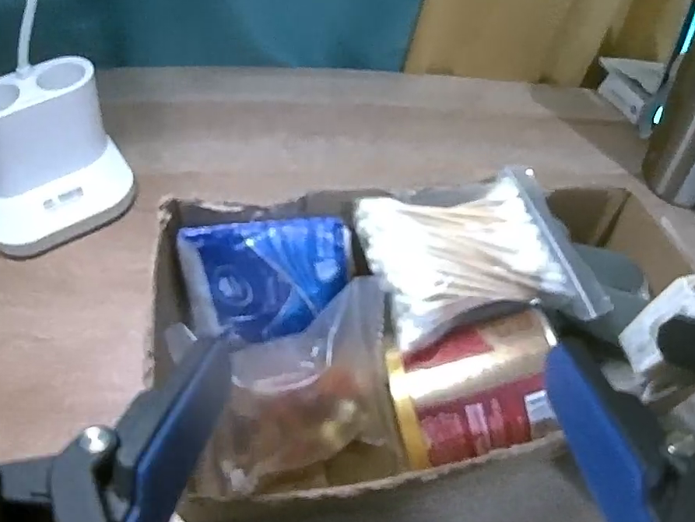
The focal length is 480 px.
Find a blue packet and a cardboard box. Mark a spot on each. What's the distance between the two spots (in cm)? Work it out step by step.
Blue packet: pixel (259, 280), depth ~ 19.2 cm
Cardboard box: pixel (609, 217), depth ~ 26.6 cm
Offset across the image ~ 18.9 cm
Depth offset = 26.6 - 19.2 = 7.4 cm
Total distance = sqrt(offset across the image**2 + depth offset**2) = sqrt(18.9**2 + 7.4**2) = 20.3 cm
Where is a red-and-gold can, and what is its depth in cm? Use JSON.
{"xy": [466, 396], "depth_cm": 15.2}
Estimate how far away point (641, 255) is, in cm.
25.3
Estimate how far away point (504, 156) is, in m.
0.390
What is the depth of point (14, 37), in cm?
32.2
